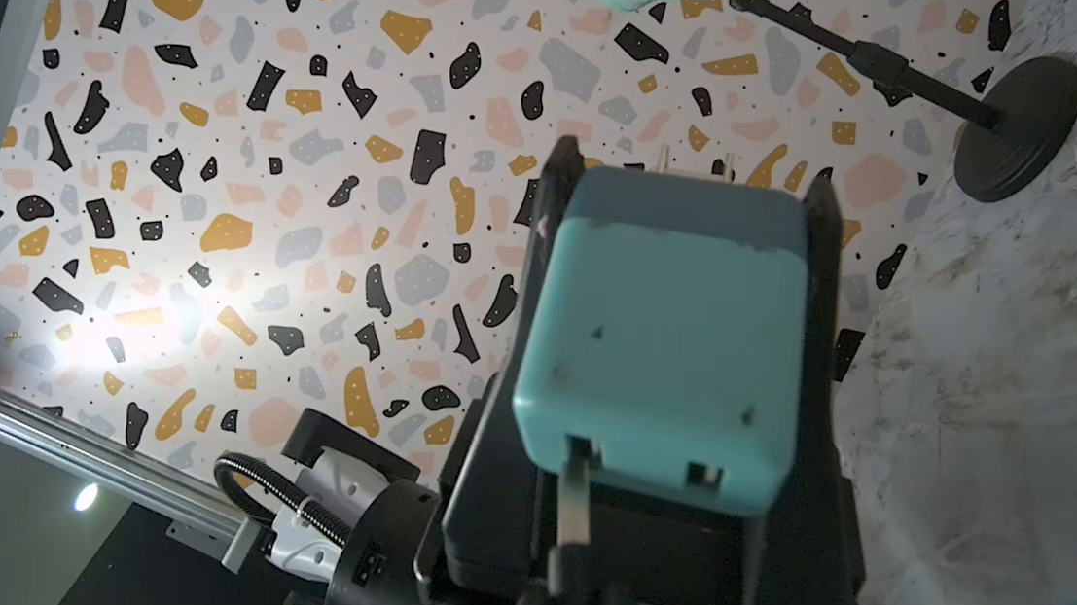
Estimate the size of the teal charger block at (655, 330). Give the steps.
Actual size ≈ 3.9 cm
Opposite edges: (537, 304), (800, 363)
Apparent size = √((800 − 537)² + (363 − 304)²) = 270 px
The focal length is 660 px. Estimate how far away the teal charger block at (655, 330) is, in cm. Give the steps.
Depth = focal length × actual size ÷ apparent size = 660 × 3.9 ÷ 270 = 9.5 cm
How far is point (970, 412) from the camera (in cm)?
45.4
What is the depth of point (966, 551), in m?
0.411
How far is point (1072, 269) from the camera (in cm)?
41.7
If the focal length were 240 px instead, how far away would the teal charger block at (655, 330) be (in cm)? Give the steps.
Depth = focal length × actual size ÷ apparent size = 240 × 3.9 ÷ 270 = 3.5 cm
